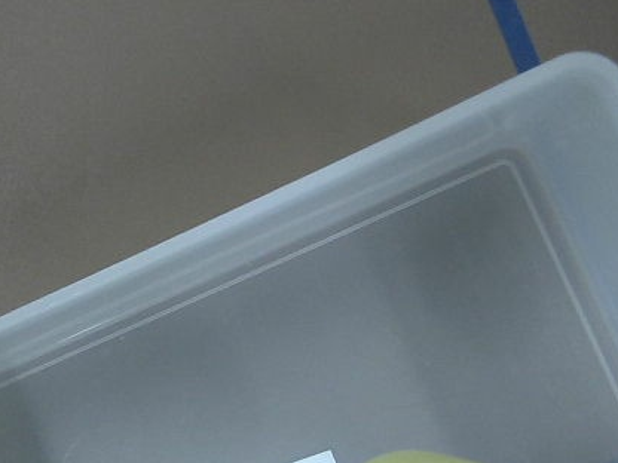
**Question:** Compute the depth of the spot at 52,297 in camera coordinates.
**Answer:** 210mm

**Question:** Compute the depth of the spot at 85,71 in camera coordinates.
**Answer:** 319mm

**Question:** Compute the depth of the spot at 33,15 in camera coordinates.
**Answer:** 322mm

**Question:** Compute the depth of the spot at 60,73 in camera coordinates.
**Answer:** 320mm

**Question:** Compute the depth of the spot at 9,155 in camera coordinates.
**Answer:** 321mm

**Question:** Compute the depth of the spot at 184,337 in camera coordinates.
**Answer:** 310mm

